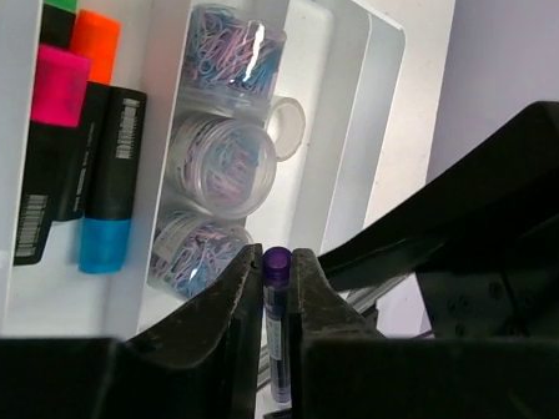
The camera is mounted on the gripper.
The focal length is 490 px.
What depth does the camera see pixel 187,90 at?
0.273 m
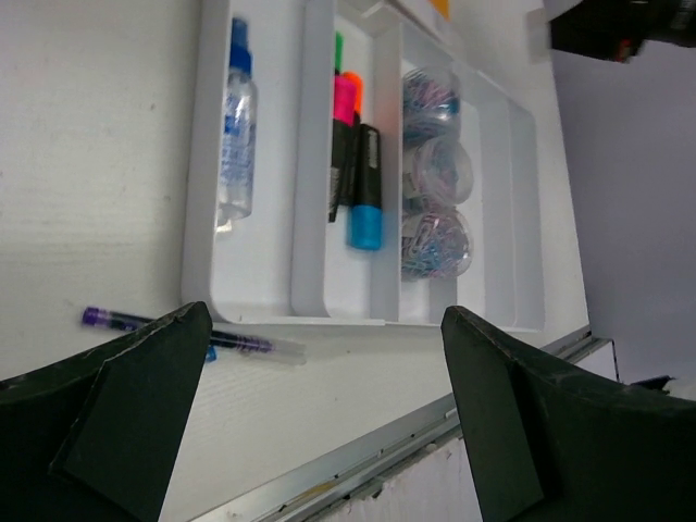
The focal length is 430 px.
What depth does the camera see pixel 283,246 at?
0.303 m
